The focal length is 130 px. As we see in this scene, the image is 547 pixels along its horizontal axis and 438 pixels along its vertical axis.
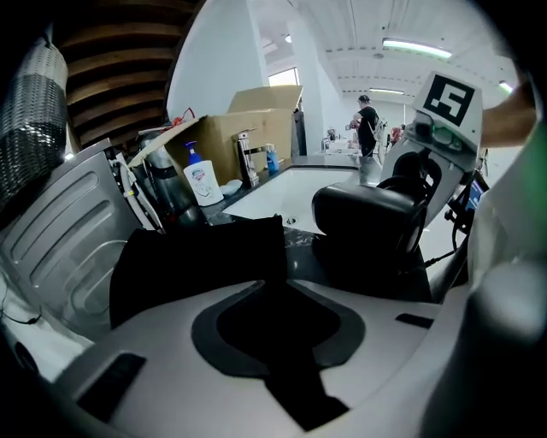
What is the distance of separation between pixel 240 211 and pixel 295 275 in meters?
0.266

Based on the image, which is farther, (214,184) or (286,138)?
(286,138)

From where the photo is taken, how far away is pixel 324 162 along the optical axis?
55.7 cm

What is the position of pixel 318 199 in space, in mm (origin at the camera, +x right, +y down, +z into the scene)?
(54, -23, 153)

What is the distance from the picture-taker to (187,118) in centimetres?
120.3

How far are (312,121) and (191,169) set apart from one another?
5.534 ft

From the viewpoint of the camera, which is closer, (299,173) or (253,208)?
(253,208)

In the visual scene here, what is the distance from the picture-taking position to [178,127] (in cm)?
29.8

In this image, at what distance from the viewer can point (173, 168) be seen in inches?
38.93

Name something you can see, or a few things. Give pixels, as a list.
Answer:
- hair dryer (367,214)
- black cloth bag (197,256)

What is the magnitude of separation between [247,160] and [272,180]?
11.8 cm

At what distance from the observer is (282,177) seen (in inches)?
21.19

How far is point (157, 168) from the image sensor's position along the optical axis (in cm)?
89.3

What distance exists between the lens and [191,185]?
304 millimetres

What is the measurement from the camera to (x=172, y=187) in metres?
1.021

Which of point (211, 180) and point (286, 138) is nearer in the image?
point (211, 180)

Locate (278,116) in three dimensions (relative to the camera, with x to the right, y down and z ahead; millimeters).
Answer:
(20, -501, 539)

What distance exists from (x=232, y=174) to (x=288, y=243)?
0.391 m
